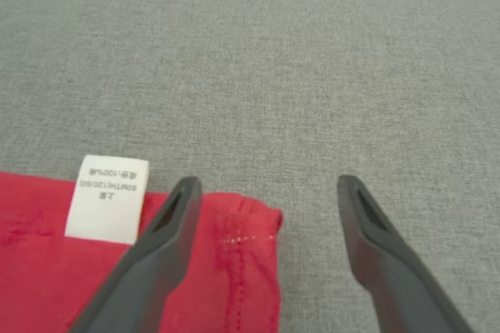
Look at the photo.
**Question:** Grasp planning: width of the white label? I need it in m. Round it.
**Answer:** About 0.03 m

